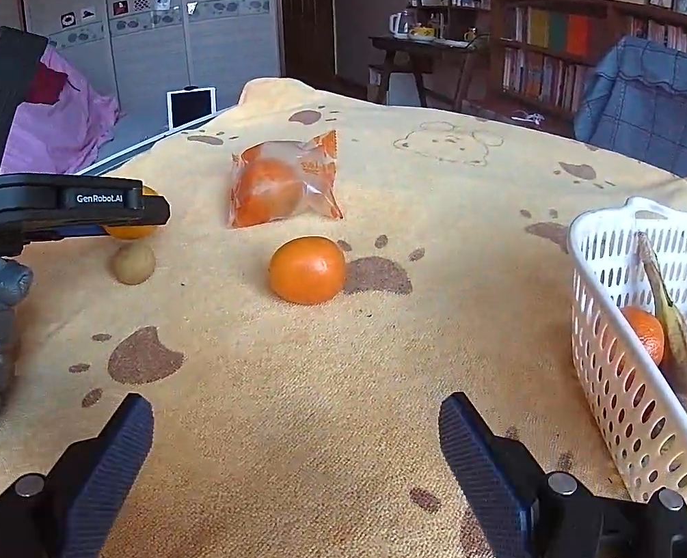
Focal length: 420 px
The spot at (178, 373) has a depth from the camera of 19.4cm.
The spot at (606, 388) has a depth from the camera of 14.1cm.
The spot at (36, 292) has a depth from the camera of 24.1cm.
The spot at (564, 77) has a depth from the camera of 153.8cm.
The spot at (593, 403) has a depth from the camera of 15.9cm.
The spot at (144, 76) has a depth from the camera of 318.6cm.
